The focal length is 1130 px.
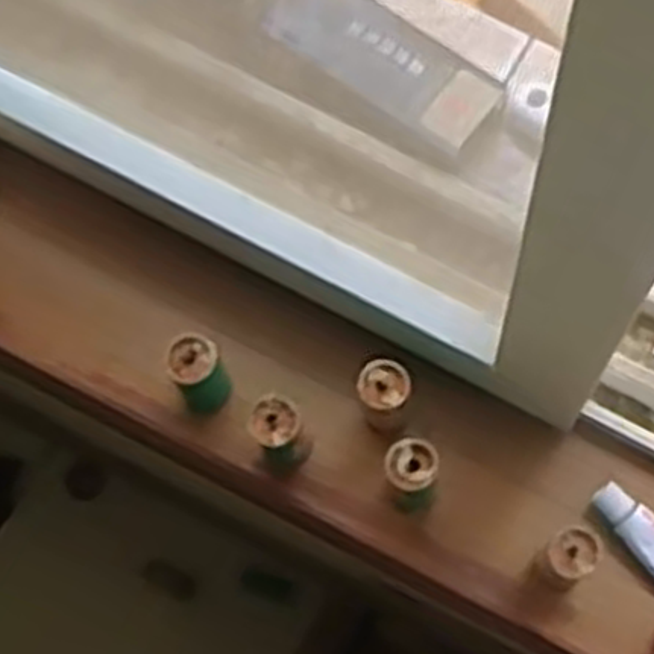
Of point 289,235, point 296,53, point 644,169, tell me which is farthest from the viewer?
point 296,53

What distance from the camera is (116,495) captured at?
141.9 centimetres

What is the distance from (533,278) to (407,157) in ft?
0.689

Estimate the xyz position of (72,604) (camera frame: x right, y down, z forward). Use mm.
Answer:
(-306, 339, 1412)

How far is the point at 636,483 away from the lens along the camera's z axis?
0.536m

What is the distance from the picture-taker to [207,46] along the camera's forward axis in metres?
0.609

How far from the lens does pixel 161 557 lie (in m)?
1.396

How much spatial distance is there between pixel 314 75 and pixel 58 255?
15.8cm

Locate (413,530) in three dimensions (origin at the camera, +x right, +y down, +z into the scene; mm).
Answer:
(42, 98, 538)

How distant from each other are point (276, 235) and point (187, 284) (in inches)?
2.59

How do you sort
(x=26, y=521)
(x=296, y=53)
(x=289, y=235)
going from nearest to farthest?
1. (x=289, y=235)
2. (x=296, y=53)
3. (x=26, y=521)

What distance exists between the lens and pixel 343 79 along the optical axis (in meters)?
0.583

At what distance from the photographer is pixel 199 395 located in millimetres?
561

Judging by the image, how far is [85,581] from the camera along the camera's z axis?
55.67 inches

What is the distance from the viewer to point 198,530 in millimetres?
1392

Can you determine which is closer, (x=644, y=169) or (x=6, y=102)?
(x=644, y=169)

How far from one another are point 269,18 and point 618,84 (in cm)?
37.5

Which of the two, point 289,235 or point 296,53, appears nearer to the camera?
point 289,235

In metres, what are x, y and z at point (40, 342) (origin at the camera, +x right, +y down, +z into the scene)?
(-0.140, 0.008, 0.580)

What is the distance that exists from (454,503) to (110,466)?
951mm

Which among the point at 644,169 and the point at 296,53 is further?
the point at 296,53

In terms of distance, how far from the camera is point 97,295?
0.582 meters

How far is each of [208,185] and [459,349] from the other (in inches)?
5.52
